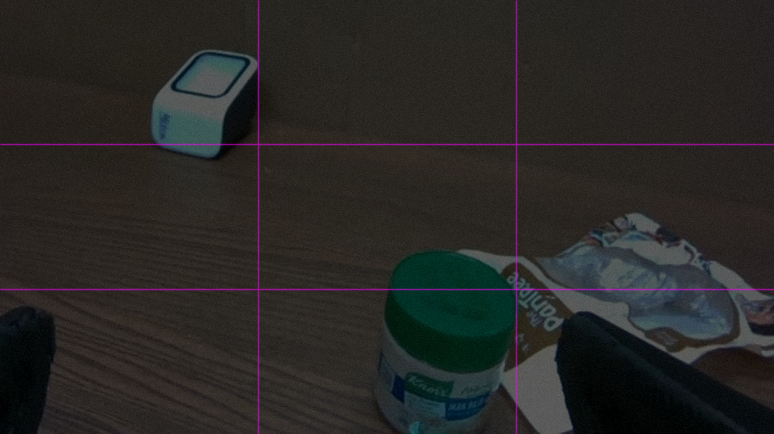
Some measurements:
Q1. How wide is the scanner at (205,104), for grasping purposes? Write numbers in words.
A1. Eleven centimetres.

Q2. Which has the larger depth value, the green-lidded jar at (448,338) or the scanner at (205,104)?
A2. The scanner.

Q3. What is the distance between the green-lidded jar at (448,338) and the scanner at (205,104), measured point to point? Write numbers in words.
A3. Thirty-nine centimetres.

